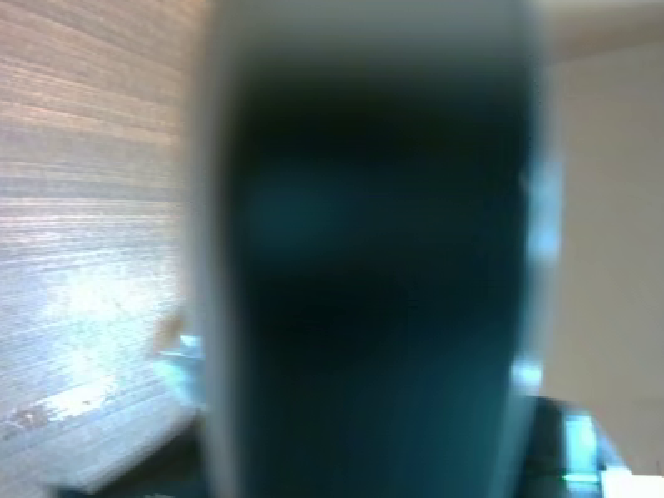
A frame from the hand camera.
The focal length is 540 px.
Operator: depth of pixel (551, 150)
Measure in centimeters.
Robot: Roughly 98.7 centimeters.
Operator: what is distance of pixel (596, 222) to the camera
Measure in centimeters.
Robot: Roughly 96.5 centimeters.
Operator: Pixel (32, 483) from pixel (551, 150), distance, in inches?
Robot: Roughly 36.8 inches.
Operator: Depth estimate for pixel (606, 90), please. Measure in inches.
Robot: Roughly 37.2 inches.
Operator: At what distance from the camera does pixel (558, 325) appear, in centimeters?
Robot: Roughly 100.4 centimeters.
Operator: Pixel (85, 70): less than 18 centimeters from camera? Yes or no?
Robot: No.
